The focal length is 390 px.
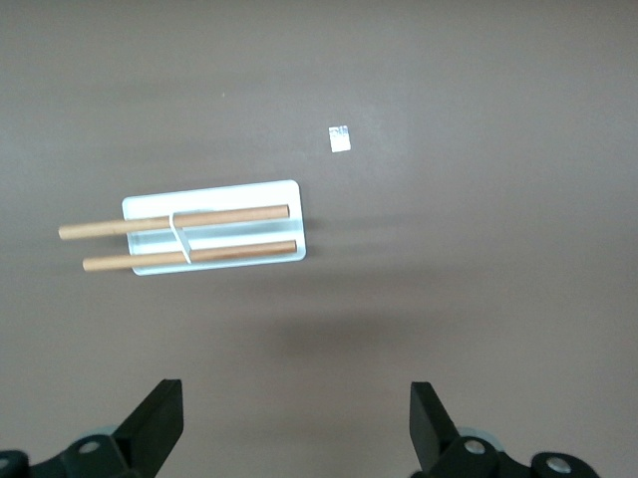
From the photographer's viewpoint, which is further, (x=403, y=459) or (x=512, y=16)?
(x=403, y=459)

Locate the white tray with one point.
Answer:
(216, 230)

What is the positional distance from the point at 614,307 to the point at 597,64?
1.037 ft

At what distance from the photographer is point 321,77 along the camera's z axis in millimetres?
496

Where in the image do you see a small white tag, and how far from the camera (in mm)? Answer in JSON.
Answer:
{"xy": [339, 137], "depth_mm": 503}

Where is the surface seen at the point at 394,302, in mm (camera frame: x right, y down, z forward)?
(98, 80, 525)

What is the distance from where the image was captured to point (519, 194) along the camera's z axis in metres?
0.503

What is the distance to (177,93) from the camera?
0.505 m

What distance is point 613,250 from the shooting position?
0.506m

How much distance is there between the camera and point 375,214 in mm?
513

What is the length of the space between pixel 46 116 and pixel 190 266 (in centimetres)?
28.0

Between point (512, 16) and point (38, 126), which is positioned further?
point (38, 126)

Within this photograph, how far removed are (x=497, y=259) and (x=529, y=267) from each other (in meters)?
0.044

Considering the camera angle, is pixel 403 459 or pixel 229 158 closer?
pixel 229 158

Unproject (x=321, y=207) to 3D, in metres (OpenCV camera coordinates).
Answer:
(-0.001, -0.048, 0.515)

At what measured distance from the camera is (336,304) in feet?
1.733

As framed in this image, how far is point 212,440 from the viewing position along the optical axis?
1.831ft

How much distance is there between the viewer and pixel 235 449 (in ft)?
1.832

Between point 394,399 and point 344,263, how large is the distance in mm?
206
